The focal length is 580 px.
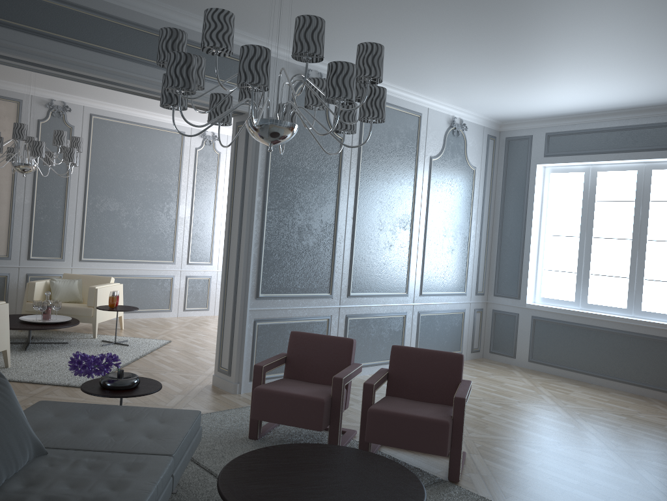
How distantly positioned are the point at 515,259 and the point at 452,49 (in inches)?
118

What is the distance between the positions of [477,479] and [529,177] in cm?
409

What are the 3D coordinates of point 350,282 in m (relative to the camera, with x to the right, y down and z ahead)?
(0.15, 0.38, 5.25)

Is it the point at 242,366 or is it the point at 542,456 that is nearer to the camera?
the point at 542,456

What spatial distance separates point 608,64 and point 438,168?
2.00 meters

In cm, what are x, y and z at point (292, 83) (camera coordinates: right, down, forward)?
(-18, -70, 256)

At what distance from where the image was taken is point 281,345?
188 inches

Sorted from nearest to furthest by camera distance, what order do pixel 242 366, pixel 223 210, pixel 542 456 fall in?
pixel 542 456 → pixel 242 366 → pixel 223 210

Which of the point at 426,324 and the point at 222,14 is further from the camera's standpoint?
the point at 426,324

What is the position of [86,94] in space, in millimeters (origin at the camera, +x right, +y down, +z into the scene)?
(-2916, -1726, 6831)

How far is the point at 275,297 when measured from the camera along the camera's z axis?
4684mm

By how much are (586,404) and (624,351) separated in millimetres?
962

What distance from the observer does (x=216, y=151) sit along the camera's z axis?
27.4 ft

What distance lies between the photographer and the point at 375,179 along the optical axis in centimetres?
541

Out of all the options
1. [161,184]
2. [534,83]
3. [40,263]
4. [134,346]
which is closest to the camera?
[534,83]

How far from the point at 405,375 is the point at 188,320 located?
4952 millimetres

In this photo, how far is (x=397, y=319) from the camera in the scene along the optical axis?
5.72 metres

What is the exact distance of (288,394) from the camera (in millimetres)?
3325

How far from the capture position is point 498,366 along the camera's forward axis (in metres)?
6.37

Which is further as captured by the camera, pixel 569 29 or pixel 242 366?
pixel 242 366

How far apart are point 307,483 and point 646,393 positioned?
14.2 ft

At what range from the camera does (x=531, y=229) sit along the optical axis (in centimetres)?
641

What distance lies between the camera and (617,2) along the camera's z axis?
3.32m
